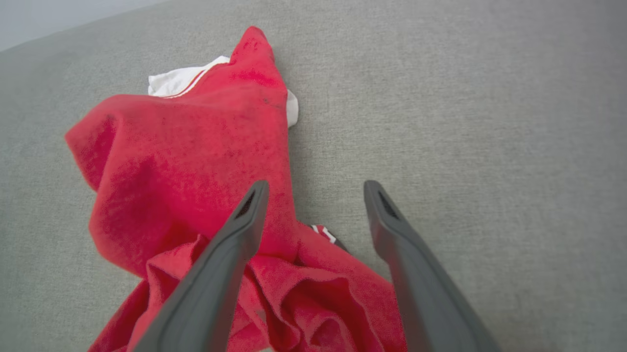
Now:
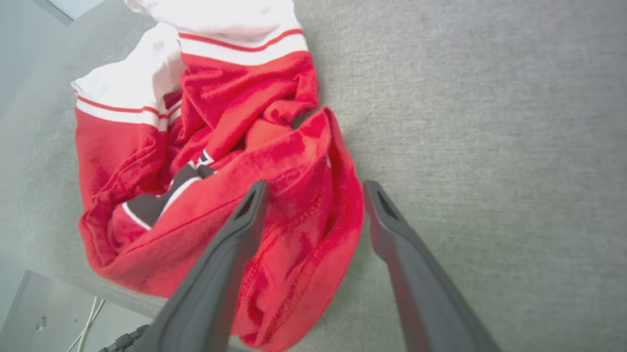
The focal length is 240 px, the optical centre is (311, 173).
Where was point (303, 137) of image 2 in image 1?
hidden
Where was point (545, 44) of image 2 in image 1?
hidden
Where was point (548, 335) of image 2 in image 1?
out of view
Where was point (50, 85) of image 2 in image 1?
out of view
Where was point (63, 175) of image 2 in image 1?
out of view
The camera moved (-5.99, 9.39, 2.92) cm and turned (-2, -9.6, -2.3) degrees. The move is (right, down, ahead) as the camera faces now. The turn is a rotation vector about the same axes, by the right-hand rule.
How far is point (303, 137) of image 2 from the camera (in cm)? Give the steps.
Match in image 1: hidden, so can't triangulate
Depth by eye ≈ 12.1 cm
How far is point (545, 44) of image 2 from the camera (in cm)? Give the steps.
Match in image 1: hidden, so can't triangulate
Depth by eye ≈ 12.6 cm
